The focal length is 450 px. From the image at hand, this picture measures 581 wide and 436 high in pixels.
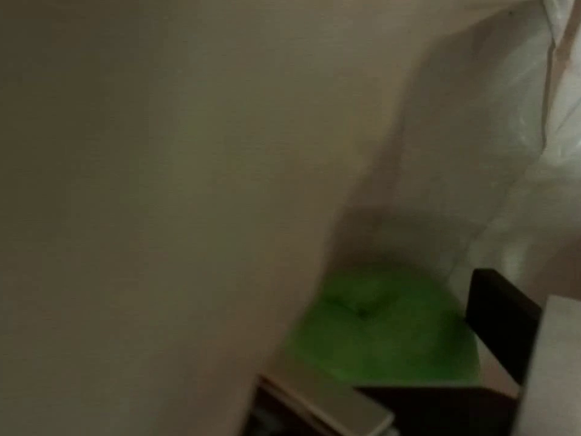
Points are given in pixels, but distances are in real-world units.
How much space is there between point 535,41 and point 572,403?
0.401 feet

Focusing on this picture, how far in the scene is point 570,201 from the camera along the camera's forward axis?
7.02 inches

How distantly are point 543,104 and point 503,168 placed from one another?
0.083 feet

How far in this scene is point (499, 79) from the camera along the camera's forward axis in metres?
0.162

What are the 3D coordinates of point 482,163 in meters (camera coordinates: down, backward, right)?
(-0.021, -0.173, 0.073)

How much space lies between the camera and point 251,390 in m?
0.085

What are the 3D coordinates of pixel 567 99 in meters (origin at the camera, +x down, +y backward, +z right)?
(-0.041, -0.161, 0.096)

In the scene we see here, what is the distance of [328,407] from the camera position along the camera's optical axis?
7.7 cm

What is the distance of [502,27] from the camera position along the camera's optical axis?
15.5 cm

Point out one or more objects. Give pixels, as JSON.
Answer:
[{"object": "green fruit", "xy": [380, 334]}]

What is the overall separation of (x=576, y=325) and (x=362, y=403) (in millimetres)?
73

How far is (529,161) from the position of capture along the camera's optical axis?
0.561 feet

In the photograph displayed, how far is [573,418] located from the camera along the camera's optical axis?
3.05 inches

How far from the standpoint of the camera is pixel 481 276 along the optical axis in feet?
0.517

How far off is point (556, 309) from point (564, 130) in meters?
0.073
